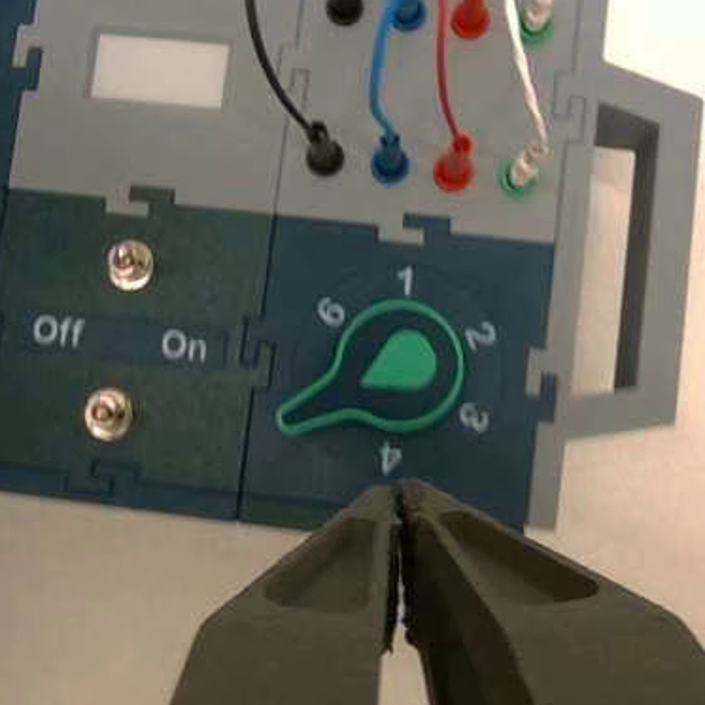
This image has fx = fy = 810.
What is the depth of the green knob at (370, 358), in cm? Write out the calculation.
Actual span ≈ 3.8 cm
Endpoints: (369, 307), (372, 426)
Apparent span = √((372 - 369)² + (426 - 307)²) = 119 px
Depth = focal length × actual span / apparent span = 810 × 3.8 / 119 = 25.9 cm
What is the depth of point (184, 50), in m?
0.290
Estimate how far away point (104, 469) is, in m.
0.281
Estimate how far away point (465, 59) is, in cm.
28.3
